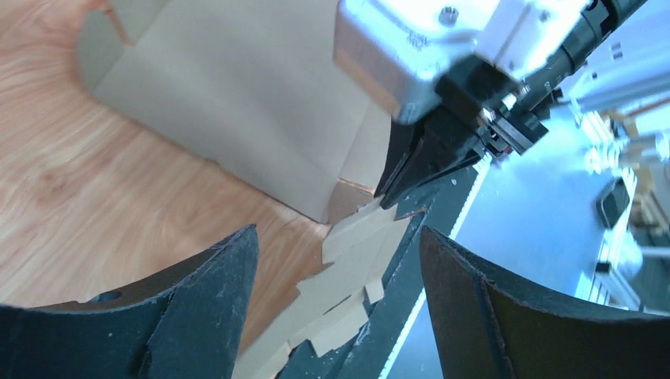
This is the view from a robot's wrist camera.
camera to point (346,243) distance pls
I need it in centimeters. Return JSON. Answer: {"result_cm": 25.2}
In terms of distance from the camera, by what margin does point (256,144) exceed point (438,307)? I need it in centimeters. Return JSON. Answer: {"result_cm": 25.6}
Which has more distance from the camera: point (154,173) or point (457,309)? Return JSON. Answer: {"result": "point (154,173)"}
how far apart point (480,272) and point (457,309)
I need it in centimeters. Return JSON. Answer: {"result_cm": 1.6}
I'm checking: point (320,181) further than 20 cm from the camera? Return JSON. Answer: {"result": true}
Depth of point (480,272) from the viewer? I need it in centimeters. Return JSON. Answer: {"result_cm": 9.5}
Using depth, how far is point (256,144) from point (346,243)? I need it in centimeters. Return JSON. Answer: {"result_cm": 18.2}
